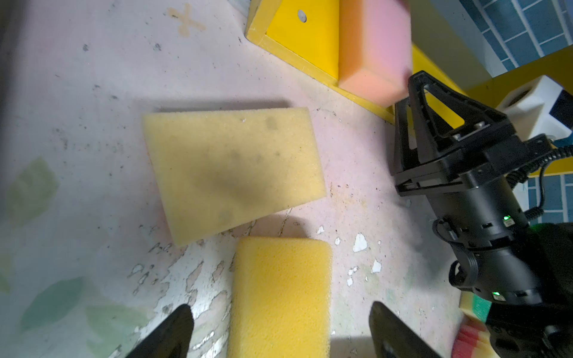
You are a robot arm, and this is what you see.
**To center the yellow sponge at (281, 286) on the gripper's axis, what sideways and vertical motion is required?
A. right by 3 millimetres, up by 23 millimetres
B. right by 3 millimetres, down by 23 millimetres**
B.

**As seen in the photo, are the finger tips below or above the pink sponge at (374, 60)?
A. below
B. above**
A.

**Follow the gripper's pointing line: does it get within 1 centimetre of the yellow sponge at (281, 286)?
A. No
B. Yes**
A.

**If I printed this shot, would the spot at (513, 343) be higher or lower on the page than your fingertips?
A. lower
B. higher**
A.

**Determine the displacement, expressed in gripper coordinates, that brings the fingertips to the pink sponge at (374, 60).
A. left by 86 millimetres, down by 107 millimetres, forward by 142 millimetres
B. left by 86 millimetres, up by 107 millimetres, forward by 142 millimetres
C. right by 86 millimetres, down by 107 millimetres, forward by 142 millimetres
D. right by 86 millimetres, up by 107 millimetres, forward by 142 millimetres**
D.

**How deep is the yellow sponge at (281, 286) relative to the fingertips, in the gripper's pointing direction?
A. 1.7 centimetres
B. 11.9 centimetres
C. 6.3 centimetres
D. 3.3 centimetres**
D.

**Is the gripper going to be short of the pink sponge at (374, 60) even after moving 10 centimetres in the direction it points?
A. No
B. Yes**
B.

